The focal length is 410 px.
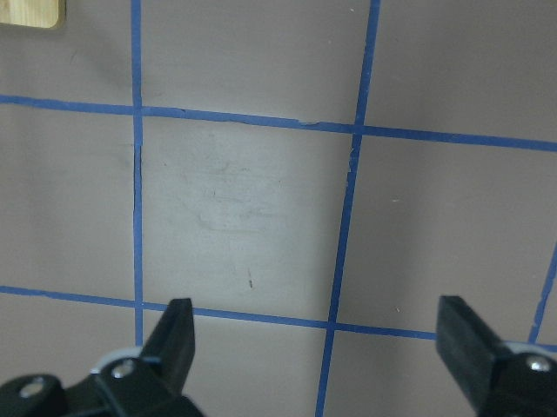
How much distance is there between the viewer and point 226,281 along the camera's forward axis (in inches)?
19.20

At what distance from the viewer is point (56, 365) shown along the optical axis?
0.534 m

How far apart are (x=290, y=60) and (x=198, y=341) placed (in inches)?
13.89

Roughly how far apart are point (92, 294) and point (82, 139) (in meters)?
0.192

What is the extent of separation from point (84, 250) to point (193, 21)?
29.2 centimetres

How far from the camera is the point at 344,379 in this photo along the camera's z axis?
0.515m

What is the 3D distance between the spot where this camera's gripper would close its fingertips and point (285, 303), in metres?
0.341

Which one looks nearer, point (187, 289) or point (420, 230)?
point (420, 230)

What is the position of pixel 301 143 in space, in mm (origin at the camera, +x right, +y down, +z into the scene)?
(17, -68, 439)

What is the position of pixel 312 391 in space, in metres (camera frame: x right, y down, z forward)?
(0.034, 0.237, 0.522)

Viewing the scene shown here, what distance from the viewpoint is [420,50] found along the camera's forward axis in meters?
0.408

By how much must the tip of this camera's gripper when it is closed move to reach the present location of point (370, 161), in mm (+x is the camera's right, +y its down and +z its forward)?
(80, -88, 280)

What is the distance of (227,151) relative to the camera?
0.445 m

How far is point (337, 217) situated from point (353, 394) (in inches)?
9.40

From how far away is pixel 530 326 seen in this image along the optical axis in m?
0.481

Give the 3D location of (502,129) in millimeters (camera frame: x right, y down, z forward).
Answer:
(226, -82, 423)

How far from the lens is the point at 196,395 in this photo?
1.751 ft

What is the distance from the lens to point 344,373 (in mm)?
512

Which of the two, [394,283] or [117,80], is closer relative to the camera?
[117,80]

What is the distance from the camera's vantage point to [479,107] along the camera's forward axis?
0.419m

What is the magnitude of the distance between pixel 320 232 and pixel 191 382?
0.266 metres

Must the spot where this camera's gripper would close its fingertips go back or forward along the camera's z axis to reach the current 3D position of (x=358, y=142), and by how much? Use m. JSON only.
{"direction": "forward", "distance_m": 0.276}

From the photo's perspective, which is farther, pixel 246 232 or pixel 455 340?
pixel 246 232

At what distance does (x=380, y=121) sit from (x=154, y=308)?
1.141ft

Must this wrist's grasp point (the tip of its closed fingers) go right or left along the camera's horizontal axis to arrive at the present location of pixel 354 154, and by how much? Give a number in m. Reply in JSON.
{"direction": "right", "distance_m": 0.063}
